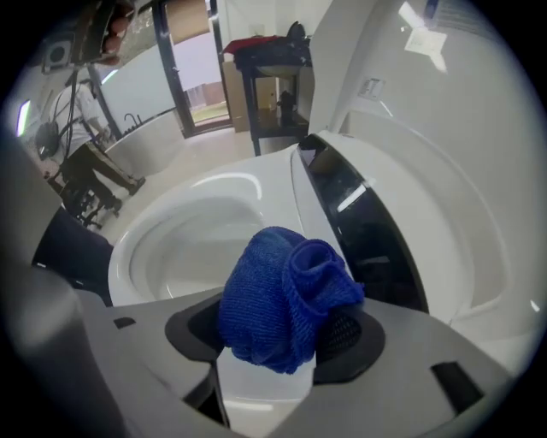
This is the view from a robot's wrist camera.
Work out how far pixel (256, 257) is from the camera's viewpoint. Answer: Somewhere near 0.081 m.
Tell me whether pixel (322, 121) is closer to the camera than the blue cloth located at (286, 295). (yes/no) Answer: No.
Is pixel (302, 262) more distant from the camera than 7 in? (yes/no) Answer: No.
